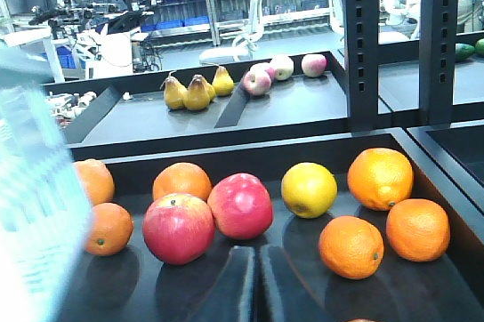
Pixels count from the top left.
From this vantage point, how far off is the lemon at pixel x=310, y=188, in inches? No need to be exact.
25 inches
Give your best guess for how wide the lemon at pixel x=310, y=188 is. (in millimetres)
80 millimetres
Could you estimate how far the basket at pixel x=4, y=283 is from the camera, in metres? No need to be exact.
0.26 metres
